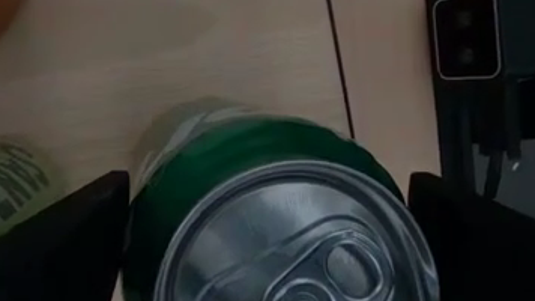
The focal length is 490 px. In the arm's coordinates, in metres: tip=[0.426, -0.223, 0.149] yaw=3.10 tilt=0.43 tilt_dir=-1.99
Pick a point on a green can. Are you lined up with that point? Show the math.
Green can: pixel (284, 276)
Where the gripper would land: (272, 197)
Gap right in the image ≈ -0.003 m
Gap up in the image ≈ -0.011 m
Image right, in the arm's axes = (cos(yaw), sin(yaw)) = (cos(3.10), sin(3.10)) = (-0.999, 0.042)
Image up, in the arm's axes = (-sin(yaw), cos(yaw)) = (-0.042, -0.999)
Move = gap right * image right + gap up * image up = -0.003 * (-0.999, 0.042) + (-0.011) * (-0.042, -0.999) = (0.003, 0.011) m
Goal = tip + move = (0.426, -0.223) + (0.003, 0.011) = (0.429, -0.212) m
Length of the move = sqrt(0.003^2 + 0.011^2) = 0.011 m
Lined up (within 0.02 m)? 0.011 < 0.02, so yes
